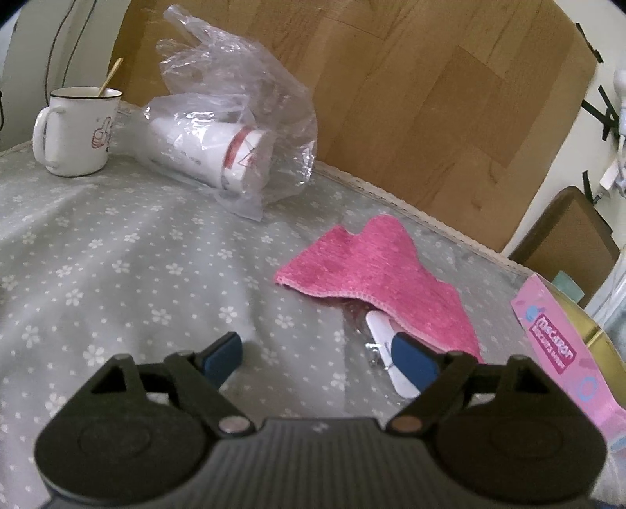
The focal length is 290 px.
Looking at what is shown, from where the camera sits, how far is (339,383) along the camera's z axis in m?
0.16

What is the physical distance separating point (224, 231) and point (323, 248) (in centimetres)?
8.8

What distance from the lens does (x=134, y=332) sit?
12.3 centimetres

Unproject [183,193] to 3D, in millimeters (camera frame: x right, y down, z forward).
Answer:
(-131, -71, 250)

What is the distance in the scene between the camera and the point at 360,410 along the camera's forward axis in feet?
0.49

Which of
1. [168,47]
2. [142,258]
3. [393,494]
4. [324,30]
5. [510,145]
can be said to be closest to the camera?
[393,494]

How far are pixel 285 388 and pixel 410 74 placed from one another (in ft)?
1.22

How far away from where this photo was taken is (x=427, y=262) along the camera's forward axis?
383 millimetres

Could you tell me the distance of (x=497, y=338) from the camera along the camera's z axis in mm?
292

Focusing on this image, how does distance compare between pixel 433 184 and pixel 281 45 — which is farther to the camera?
pixel 433 184

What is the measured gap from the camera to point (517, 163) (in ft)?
1.18

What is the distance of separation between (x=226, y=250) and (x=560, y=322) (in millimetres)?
399

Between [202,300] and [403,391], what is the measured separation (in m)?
0.13

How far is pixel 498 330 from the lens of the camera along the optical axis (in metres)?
0.31

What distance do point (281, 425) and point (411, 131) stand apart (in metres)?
0.39

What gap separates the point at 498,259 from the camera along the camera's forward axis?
44.9 centimetres

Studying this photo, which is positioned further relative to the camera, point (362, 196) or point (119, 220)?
point (362, 196)

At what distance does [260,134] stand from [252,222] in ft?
0.30

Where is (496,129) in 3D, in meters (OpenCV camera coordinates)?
(0.254, -0.200, 0.333)

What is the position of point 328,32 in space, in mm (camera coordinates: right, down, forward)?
(9, -292, 274)

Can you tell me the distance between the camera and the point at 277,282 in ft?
0.68

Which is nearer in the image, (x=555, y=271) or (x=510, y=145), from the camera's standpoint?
(x=510, y=145)

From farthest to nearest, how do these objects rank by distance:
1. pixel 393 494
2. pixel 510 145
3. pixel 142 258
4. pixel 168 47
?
pixel 510 145
pixel 168 47
pixel 142 258
pixel 393 494
